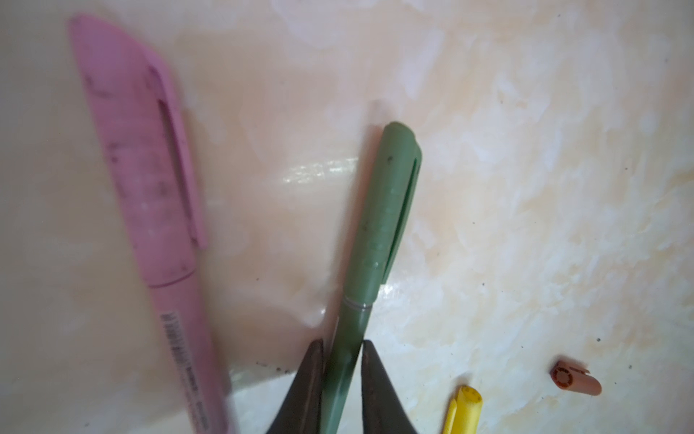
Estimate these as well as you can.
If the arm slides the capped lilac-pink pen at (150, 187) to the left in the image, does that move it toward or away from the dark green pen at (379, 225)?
away from

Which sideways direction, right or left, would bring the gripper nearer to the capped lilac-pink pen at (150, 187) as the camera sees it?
left

